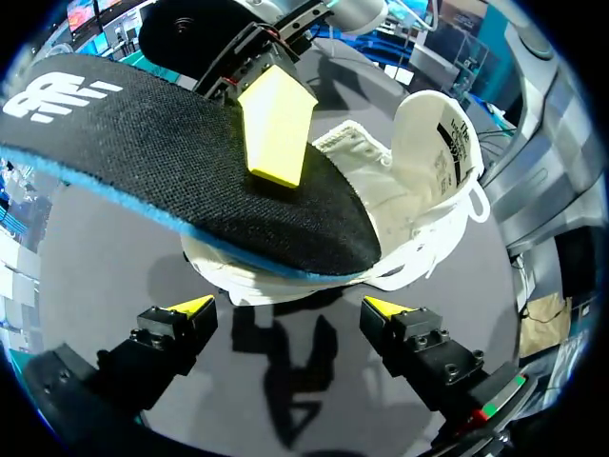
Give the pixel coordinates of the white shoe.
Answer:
(419,182)

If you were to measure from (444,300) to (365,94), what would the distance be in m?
0.409

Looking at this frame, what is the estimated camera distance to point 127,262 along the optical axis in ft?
0.604

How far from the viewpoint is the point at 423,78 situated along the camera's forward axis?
206.1 centimetres

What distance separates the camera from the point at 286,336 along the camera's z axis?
17.1 cm

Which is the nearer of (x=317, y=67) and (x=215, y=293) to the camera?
(x=215, y=293)

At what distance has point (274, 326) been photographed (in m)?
0.174

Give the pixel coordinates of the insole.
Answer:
[171, 170]

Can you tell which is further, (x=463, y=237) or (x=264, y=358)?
(x=463, y=237)

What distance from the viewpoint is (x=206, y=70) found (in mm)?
97

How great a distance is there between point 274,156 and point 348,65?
588mm

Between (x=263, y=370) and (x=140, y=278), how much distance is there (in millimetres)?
173

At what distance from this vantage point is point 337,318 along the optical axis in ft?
0.590

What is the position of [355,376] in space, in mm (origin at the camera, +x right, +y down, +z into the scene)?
(57, 148, 155)

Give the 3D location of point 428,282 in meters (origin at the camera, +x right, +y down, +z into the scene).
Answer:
(0.154, 0.064, 0.196)

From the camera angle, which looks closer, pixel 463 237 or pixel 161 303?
pixel 161 303

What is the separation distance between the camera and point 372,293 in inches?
7.51

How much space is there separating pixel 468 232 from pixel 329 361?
26.6 cm

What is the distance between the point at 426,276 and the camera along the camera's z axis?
0.175 m
